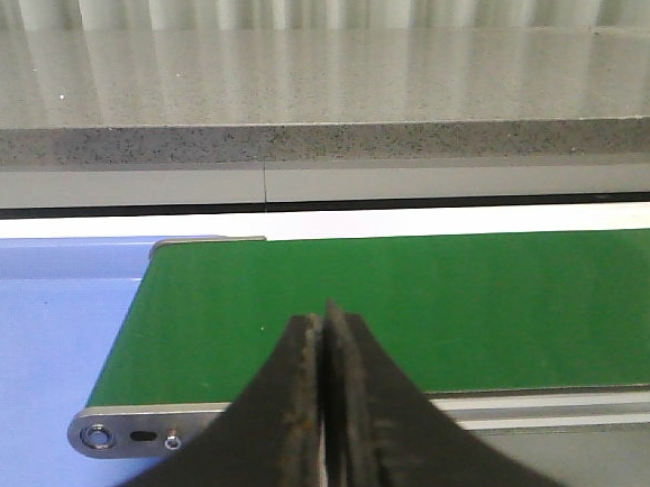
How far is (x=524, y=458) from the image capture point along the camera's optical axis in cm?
28.8

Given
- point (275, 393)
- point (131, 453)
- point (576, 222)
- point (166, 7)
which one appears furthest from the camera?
point (166, 7)

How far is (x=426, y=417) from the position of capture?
0.242 ft

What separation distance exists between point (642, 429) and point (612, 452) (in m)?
0.02

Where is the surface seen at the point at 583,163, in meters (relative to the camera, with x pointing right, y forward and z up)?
(0.271, 0.582, 0.085)

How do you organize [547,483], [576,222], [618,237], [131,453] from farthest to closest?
[576,222] → [618,237] → [131,453] → [547,483]

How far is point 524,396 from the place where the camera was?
0.861 ft

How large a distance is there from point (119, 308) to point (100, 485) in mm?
159

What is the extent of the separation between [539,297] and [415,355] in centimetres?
9.2

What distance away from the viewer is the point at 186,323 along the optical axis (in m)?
0.31

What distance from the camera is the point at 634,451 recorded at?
0.938 ft

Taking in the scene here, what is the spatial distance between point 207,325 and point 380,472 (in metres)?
0.26

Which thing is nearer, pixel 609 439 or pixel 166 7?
pixel 609 439

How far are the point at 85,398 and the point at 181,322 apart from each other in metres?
0.10

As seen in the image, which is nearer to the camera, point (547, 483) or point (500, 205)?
point (547, 483)

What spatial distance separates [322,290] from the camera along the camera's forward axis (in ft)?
1.10

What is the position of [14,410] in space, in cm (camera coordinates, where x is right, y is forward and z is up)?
(-19.1, 34.3, -10.2)

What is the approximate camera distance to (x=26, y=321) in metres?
0.42

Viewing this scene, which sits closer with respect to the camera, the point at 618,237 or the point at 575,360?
the point at 575,360

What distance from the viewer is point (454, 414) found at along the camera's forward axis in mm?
260

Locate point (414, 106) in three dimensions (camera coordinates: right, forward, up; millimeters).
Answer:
(96, 582, 146)

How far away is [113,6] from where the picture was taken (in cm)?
99.1

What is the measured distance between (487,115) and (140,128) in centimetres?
34.4
